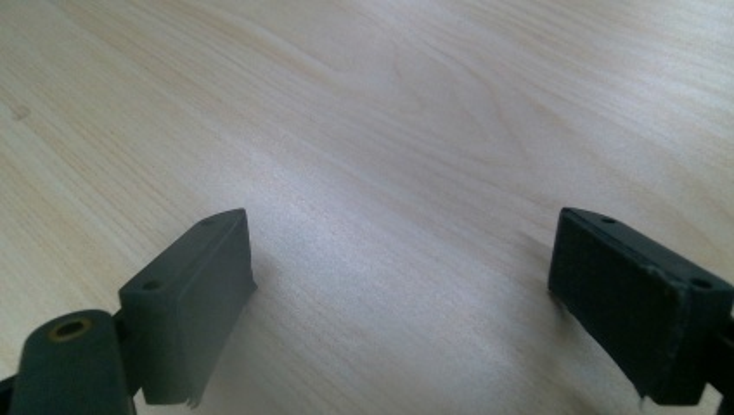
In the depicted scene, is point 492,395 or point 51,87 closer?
point 492,395

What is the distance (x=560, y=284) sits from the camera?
0.311 feet

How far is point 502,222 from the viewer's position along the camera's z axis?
11.0 centimetres

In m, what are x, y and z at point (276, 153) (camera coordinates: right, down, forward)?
(-0.029, -0.017, 0.121)

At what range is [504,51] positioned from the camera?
139 mm

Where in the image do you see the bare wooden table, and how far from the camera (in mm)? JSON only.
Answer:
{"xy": [390, 111], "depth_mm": 127}

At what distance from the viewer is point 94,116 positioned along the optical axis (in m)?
0.128

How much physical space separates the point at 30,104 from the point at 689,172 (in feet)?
0.721

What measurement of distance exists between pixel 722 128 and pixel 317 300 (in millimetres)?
141

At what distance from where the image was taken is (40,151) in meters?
0.122

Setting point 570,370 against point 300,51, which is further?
point 300,51

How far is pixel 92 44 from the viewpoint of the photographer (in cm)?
14.3

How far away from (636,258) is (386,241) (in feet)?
0.193

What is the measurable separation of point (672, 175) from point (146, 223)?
16.1cm

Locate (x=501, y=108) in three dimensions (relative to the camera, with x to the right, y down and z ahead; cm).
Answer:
(4.6, -3.4, 12.7)

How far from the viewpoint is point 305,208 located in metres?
0.112

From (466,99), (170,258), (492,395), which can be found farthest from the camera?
(466,99)

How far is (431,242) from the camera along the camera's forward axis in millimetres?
107
